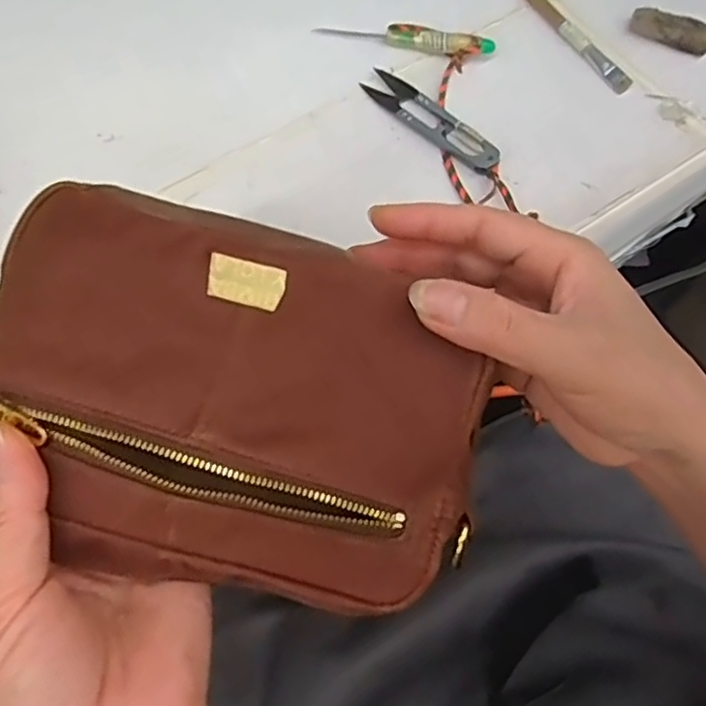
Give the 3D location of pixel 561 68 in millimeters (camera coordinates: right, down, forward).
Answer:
(133, -182, 401)

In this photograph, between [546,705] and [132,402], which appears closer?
[132,402]

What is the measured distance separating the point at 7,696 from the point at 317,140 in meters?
0.300

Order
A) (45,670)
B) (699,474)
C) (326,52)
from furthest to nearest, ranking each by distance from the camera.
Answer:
(326,52)
(699,474)
(45,670)

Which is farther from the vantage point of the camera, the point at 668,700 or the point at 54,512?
the point at 668,700

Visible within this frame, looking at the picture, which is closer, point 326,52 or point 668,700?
point 668,700

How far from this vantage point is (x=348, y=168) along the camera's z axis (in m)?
0.389

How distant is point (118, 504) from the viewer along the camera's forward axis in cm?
24.3

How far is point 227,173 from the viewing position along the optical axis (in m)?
0.387

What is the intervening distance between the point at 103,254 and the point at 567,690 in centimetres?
35.6

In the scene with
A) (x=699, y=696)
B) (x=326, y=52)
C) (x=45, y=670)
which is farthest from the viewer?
(x=326, y=52)

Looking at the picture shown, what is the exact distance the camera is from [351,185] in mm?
385

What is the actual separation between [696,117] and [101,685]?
40.3 cm

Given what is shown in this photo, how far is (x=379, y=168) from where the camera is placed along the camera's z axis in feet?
1.268

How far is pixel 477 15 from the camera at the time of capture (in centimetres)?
42.5

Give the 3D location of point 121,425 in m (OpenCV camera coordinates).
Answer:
(-0.077, 0.023, 0.237)

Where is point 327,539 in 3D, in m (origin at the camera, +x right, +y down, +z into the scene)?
(-0.008, 0.063, 0.239)

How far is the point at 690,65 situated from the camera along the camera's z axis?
396 mm

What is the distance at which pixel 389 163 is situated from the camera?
386 millimetres

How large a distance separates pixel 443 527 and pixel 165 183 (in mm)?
250

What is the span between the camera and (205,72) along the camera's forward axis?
1.376 feet

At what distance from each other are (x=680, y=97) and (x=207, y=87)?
0.299 m

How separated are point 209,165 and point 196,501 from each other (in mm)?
223
